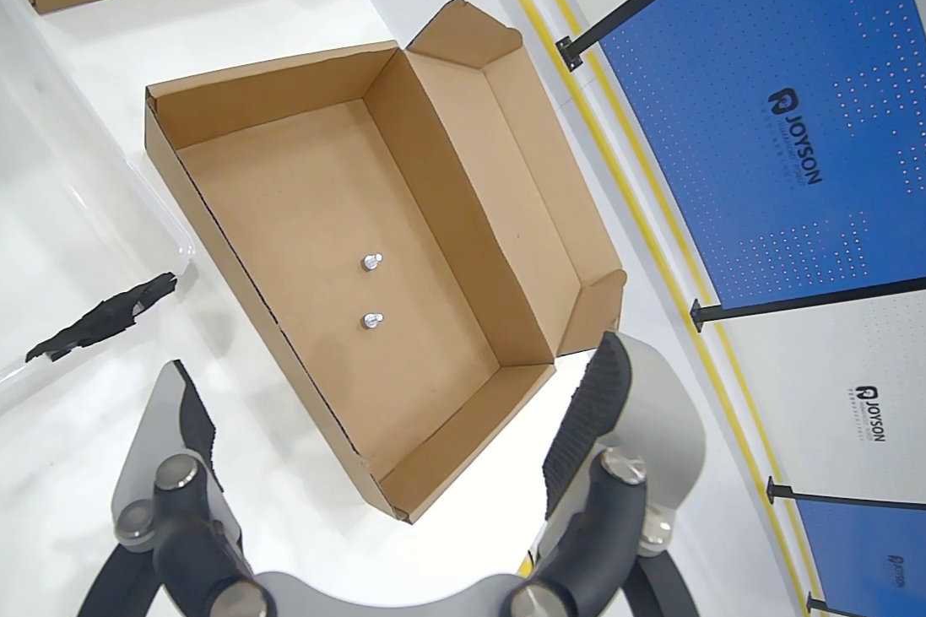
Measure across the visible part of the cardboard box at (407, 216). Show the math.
Actual span ~ 33.3 cm
Edge pixels: (309, 54), (522, 404)
Apparent span = sqrt((522 - 309)**2 + (404 - 54)**2) = 410 px
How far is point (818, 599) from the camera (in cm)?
249.8
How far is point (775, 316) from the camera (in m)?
1.885
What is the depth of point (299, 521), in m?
0.311
